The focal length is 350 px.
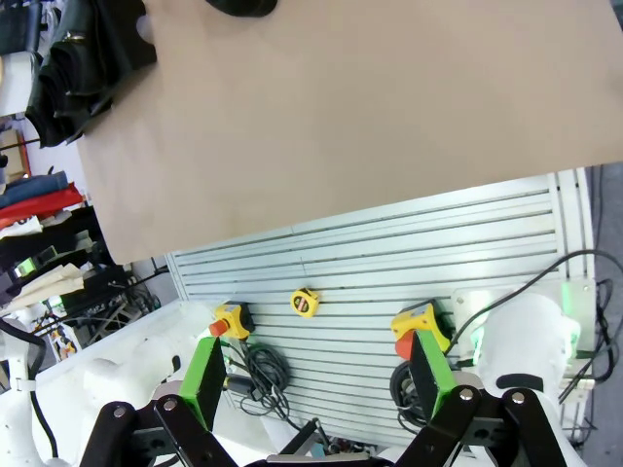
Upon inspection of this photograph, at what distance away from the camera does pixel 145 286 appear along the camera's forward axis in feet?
9.46

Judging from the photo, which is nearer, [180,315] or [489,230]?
[489,230]

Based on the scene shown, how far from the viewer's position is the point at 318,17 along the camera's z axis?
38.1 cm

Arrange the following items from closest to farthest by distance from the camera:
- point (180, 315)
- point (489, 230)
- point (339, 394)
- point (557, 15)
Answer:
point (557, 15) < point (489, 230) < point (339, 394) < point (180, 315)

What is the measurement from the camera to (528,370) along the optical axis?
34.5 cm

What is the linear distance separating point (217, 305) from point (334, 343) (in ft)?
1.20

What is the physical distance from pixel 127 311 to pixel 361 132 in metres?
3.42

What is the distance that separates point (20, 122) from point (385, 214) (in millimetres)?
6098

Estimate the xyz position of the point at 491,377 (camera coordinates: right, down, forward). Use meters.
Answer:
(0.219, 0.166, 0.370)

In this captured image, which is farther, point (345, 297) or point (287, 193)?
point (345, 297)

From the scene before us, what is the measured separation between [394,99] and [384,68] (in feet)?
0.13

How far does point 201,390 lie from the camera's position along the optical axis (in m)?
0.10

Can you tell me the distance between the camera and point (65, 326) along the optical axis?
2522 millimetres

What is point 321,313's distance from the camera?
73.4cm

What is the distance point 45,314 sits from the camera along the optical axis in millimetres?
2346

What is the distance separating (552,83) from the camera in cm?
27.0

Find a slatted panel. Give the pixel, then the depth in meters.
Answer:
(389, 264), 0.605 meters

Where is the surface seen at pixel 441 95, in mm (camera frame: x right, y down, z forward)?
(141, -155, 342)
